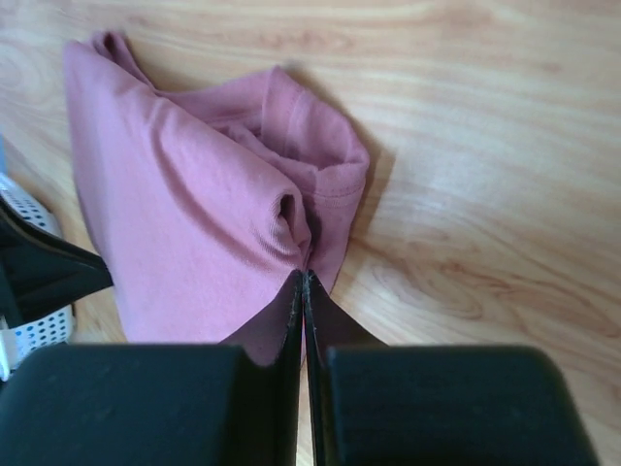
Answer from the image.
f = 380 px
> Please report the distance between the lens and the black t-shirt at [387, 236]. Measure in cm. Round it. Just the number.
Not in this picture
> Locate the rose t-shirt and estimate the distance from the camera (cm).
[194, 224], 19 cm
